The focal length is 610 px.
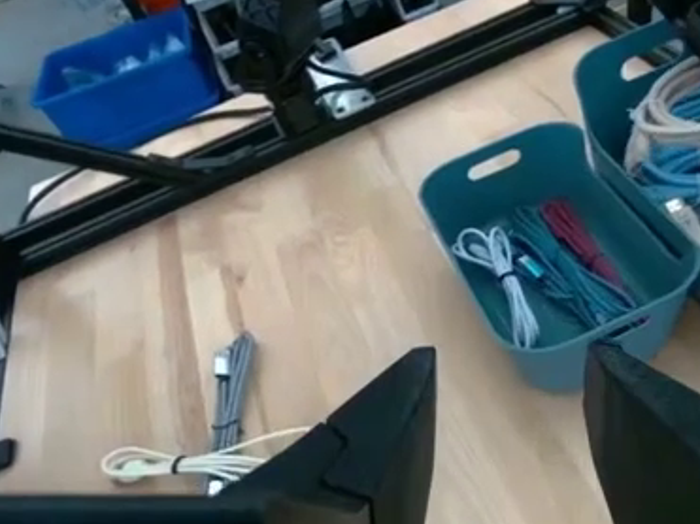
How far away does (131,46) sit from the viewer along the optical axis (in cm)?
254.3

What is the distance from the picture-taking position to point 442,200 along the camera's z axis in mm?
504

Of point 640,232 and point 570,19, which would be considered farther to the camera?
point 570,19

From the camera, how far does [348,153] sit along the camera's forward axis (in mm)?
693

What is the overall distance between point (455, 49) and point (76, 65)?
7.195 feet

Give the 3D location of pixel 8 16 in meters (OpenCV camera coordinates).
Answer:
(-2.082, -1.525, 4.145)

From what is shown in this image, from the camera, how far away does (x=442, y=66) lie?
0.715m

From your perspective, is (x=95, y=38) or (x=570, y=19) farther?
(x=95, y=38)

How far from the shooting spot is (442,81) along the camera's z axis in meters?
0.712

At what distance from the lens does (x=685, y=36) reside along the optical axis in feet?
1.207

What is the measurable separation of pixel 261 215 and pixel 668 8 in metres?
0.434

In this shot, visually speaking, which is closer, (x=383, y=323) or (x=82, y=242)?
(x=383, y=323)

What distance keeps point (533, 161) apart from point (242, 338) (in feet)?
0.955

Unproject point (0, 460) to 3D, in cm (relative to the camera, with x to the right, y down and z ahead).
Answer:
(-28.2, 16.4, 54.8)

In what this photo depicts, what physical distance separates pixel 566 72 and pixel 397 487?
0.683m

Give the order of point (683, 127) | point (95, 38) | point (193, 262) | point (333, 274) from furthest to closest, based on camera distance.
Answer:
point (95, 38) → point (193, 262) → point (333, 274) → point (683, 127)

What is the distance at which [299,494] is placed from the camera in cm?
5.9

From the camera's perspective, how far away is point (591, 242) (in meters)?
0.470

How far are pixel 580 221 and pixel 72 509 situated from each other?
0.501 metres

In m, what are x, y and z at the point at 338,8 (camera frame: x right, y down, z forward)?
(-0.034, -0.942, 2.300)

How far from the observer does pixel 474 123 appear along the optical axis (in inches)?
25.77

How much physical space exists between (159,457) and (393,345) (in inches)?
7.86

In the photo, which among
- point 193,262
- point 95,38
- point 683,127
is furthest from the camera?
point 95,38
